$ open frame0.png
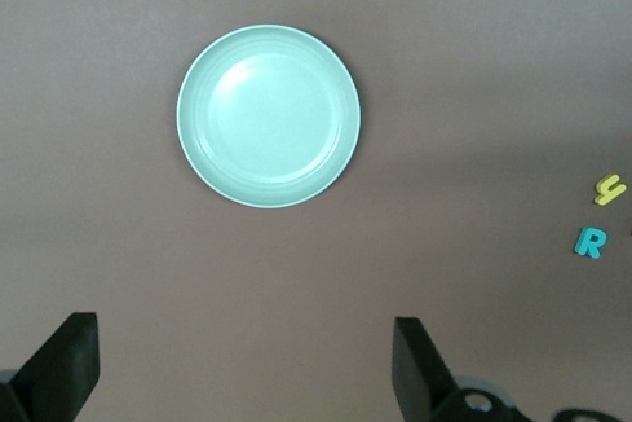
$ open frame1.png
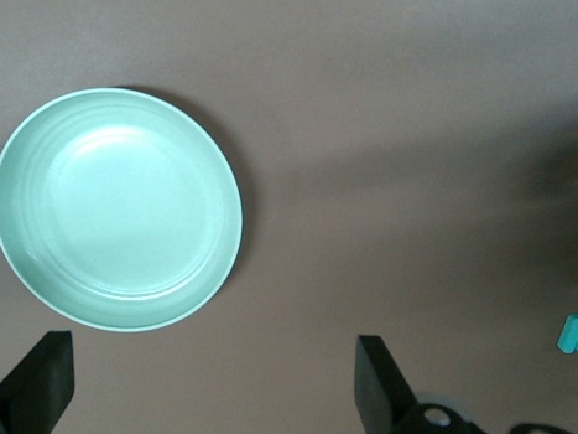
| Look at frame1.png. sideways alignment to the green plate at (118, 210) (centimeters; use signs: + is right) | -9.5 |
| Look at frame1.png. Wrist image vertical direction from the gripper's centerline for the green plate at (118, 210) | up |
